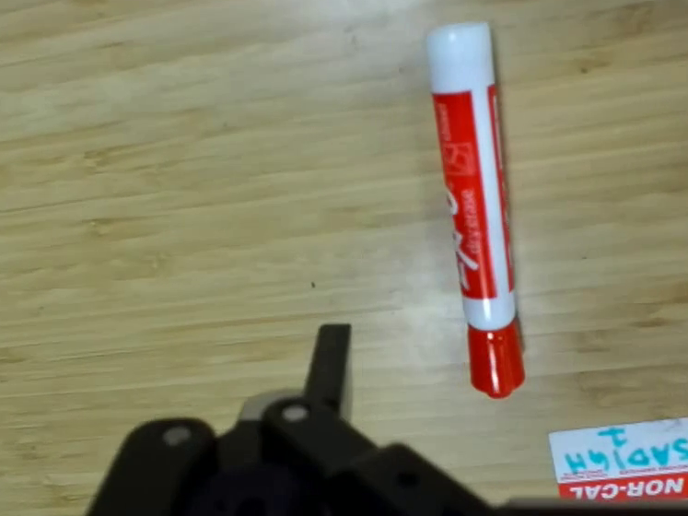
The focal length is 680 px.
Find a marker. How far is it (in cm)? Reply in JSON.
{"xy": [461, 71], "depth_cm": 18.7}
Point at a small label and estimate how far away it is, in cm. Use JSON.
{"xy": [621, 463], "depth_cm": 25.7}
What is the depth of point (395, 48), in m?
0.204
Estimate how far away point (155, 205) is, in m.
0.239
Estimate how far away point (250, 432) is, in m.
0.117
